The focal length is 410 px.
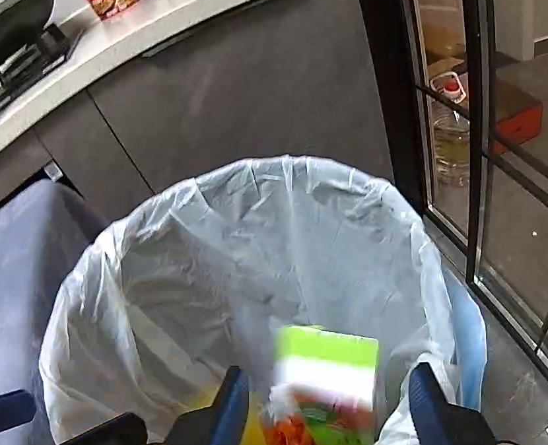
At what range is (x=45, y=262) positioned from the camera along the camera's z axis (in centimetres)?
34.6

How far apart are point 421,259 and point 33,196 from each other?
44.8cm

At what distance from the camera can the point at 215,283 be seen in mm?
353

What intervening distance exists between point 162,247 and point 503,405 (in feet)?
2.775

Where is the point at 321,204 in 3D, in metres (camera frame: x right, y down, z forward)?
(0.033, -0.013, 0.284)

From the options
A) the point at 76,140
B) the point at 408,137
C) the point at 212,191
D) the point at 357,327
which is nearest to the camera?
the point at 212,191

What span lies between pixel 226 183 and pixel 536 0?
45.0 centimetres

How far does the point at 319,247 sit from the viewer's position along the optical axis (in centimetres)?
31.1

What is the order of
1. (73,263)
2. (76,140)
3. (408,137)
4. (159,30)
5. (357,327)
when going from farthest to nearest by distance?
(408,137), (76,140), (159,30), (73,263), (357,327)

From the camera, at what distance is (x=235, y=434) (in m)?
0.095

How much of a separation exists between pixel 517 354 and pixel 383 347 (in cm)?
72.5

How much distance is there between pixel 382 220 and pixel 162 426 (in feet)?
0.741

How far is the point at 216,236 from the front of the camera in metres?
0.316

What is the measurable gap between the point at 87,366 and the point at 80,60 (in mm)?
542

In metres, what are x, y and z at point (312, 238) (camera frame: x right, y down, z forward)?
(0.029, 0.012, 0.309)

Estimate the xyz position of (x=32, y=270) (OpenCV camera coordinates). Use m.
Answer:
(-0.225, 0.036, 0.330)

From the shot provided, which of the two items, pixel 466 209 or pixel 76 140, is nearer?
pixel 76 140

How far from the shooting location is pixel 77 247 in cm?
42.0

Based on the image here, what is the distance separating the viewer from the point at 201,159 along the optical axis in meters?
0.775

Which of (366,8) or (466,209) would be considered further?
(466,209)

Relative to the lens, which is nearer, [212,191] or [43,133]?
[212,191]

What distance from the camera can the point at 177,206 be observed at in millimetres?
300

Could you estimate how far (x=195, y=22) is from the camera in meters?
0.605
